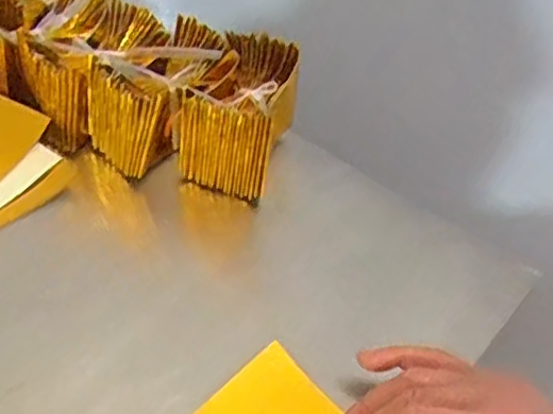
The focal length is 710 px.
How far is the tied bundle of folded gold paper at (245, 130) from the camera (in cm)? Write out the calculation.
Edge pixels: (266, 33), (210, 190)
Actual size ≈ 12.6 cm
Apparent size = √((266 − 210)² + (190 − 33)²) = 167 px
Depth = focal length × actual size ÷ apparent size = 710 × 12.6 ÷ 167 = 53.6 cm
